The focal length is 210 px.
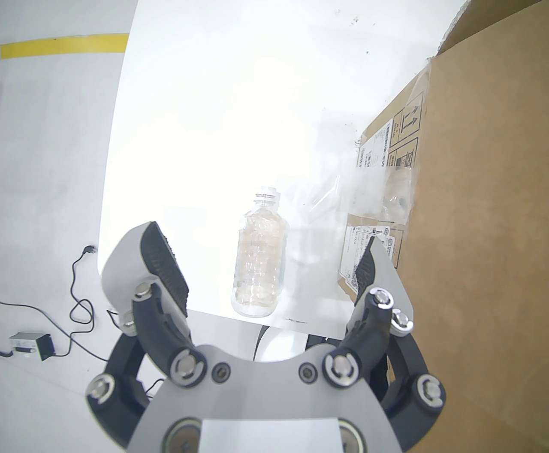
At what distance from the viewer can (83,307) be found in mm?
1020

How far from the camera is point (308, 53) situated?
0.777 ft

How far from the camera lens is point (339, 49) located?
0.233 m

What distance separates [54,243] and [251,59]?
1355 millimetres

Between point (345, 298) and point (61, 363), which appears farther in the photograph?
point (61, 363)

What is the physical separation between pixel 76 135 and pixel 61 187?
10.69 inches

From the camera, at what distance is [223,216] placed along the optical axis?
27.9 centimetres

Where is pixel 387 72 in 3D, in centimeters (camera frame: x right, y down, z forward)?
(14.6, -18.9, 23.4)

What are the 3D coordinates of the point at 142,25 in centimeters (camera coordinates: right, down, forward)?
(-16.2, -26.5, 24.2)

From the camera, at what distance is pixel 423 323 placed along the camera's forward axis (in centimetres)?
13.3

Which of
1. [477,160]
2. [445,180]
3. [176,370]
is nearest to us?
[176,370]

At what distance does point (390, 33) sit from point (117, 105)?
0.358 m

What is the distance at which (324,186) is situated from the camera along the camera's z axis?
0.263 m

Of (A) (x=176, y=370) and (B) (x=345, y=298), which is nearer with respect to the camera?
(A) (x=176, y=370)

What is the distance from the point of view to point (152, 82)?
255mm

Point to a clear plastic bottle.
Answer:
[259,258]

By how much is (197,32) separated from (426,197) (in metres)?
0.316

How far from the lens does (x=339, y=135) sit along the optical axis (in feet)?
0.825
